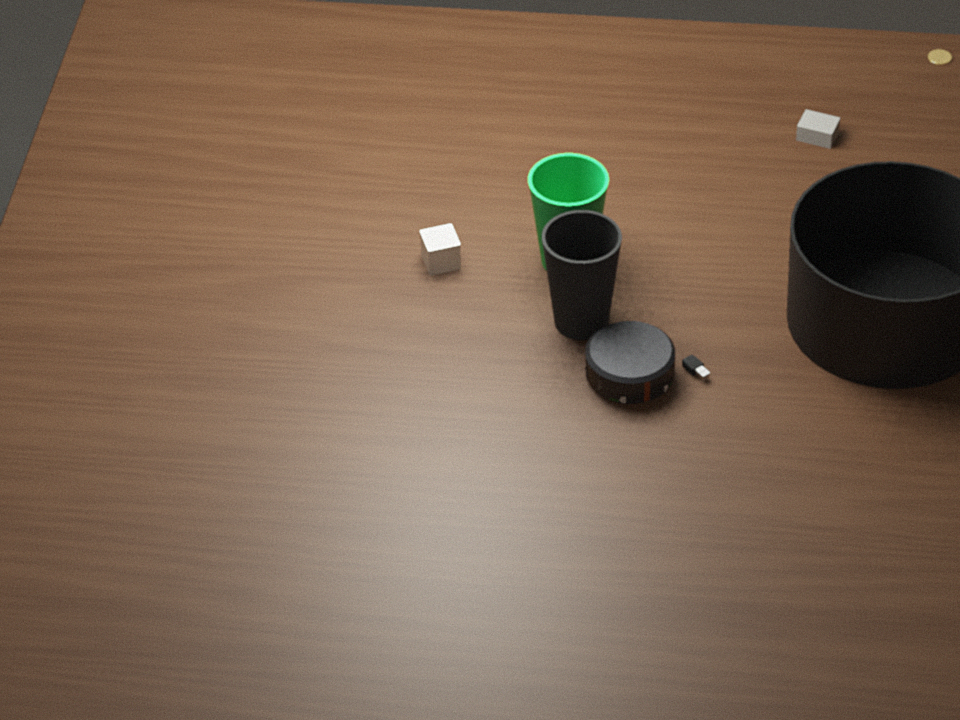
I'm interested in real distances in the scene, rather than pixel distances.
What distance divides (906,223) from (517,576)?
1.866 ft

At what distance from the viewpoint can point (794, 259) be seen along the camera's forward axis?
8.128 ft

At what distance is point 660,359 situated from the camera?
2.475 meters

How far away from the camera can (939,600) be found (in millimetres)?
2301

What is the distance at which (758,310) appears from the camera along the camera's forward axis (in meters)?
2.571

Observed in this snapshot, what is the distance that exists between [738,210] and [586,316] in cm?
25.1

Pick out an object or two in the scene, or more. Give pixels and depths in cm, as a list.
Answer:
- plug (695,367): 250.2 cm
- cup (581,270): 247.0 cm

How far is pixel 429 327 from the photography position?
2565 millimetres

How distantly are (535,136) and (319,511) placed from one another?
56.8 centimetres

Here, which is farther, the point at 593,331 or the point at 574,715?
the point at 593,331

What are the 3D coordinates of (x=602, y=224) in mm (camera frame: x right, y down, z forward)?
(117, -129, 2514)

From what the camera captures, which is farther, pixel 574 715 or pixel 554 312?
pixel 554 312

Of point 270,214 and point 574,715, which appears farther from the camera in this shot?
point 270,214

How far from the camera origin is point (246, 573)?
2.342 m

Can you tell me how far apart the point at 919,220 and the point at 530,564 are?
1.827 ft

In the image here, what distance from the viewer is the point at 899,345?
2.448 metres

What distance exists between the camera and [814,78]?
2.830 meters

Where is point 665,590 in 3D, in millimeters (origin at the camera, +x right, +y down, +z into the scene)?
(163, 202, 2316)
